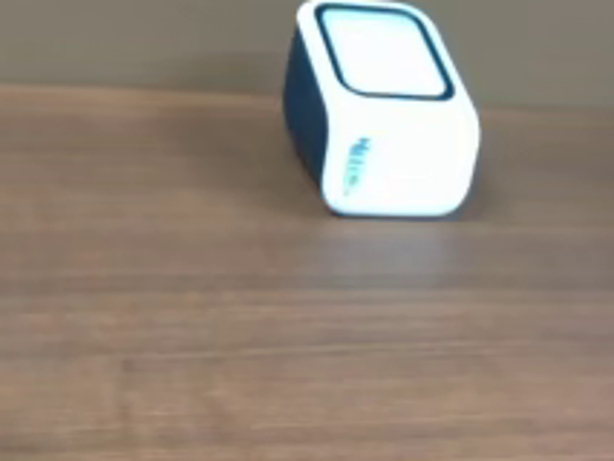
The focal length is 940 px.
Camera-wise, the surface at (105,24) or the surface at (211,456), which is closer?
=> surface at (211,456)
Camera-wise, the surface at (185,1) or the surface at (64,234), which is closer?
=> surface at (64,234)
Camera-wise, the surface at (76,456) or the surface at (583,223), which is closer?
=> surface at (76,456)
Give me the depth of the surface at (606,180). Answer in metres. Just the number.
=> 0.639
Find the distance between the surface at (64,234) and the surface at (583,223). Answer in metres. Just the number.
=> 0.306
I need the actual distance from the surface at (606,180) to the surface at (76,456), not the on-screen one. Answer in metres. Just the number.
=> 0.426
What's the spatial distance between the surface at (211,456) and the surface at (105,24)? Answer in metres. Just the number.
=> 0.341
